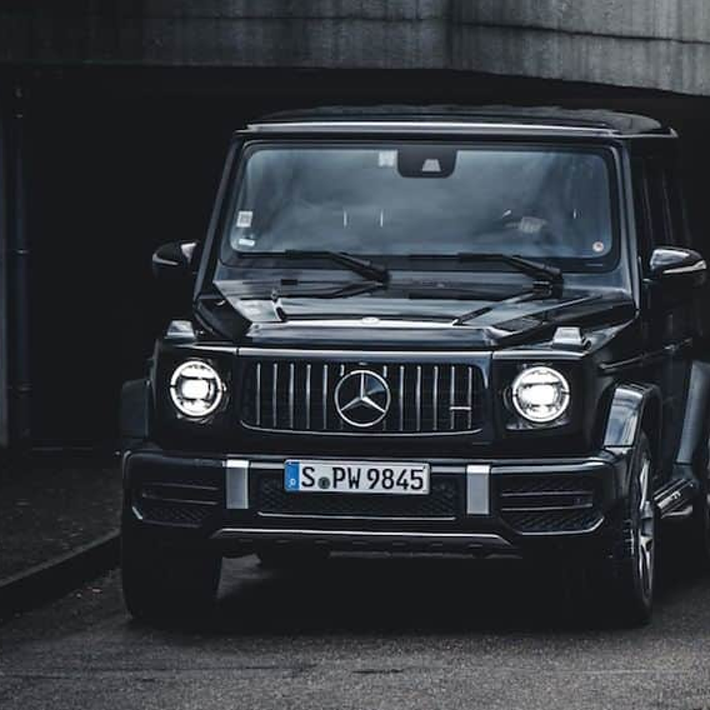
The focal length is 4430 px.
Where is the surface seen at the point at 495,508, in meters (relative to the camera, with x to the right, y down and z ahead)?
(0.55, 0.60, 17.44)

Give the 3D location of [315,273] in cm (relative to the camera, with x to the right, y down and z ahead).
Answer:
(-17, -35, 1896)

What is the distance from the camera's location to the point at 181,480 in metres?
17.8

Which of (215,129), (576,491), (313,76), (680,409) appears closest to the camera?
(576,491)

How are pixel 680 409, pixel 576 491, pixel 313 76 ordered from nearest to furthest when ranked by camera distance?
pixel 576 491 < pixel 680 409 < pixel 313 76

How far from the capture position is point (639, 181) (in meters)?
19.6

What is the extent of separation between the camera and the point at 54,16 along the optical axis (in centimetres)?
3125

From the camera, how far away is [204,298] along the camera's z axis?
18.9 meters

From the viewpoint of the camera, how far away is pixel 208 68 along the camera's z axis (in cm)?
3192

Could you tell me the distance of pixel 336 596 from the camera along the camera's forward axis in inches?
785

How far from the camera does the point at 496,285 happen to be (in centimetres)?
1866

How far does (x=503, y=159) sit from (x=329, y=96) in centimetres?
1828

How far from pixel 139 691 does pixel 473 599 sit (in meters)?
4.21

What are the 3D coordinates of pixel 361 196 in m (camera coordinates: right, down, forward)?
(0.03, -0.69, 19.23)

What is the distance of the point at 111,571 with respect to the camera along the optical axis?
22.0 m

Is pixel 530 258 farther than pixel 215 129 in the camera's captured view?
No

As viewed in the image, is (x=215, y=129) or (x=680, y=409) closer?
(x=680, y=409)

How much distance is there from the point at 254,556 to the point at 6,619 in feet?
12.8

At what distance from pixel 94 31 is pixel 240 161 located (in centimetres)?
1211

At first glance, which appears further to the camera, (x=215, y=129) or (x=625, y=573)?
(x=215, y=129)

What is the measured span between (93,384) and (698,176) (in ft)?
47.5

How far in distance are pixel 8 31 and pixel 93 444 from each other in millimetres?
3226

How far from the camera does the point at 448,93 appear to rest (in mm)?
35839
